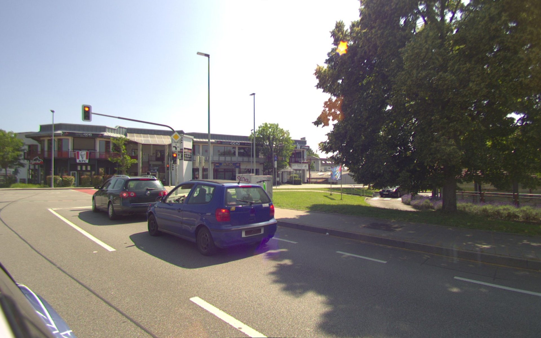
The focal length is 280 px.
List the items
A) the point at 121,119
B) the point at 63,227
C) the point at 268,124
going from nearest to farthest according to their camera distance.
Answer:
the point at 63,227 → the point at 121,119 → the point at 268,124

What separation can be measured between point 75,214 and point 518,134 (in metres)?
15.6

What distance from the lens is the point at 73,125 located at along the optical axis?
40.5 m

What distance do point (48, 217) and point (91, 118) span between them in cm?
1080

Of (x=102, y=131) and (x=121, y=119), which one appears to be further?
(x=102, y=131)

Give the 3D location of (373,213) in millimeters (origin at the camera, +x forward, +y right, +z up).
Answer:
(9689, 3699, -1508)

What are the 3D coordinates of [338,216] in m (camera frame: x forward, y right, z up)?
(9.54, 2.44, -1.60)

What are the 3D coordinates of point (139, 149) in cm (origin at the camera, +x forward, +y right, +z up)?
(4434, -1996, 287)

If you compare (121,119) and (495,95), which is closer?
(495,95)

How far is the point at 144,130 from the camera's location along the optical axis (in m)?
47.6

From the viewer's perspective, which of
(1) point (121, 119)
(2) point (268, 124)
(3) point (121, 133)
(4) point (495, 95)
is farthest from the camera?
(2) point (268, 124)

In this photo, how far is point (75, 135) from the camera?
130 feet

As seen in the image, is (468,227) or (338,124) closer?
(468,227)

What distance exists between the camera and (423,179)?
1043cm

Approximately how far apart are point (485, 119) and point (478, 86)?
10.2ft

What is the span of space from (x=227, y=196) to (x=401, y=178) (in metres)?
6.96

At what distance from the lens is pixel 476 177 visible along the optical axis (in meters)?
10.3

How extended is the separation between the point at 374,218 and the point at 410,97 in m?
3.76

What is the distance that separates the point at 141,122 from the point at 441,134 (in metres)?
18.8

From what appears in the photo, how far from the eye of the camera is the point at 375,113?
32.3 ft

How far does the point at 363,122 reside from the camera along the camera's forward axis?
40.0 ft

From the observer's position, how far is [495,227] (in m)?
7.18

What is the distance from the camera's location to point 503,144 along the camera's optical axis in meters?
9.40
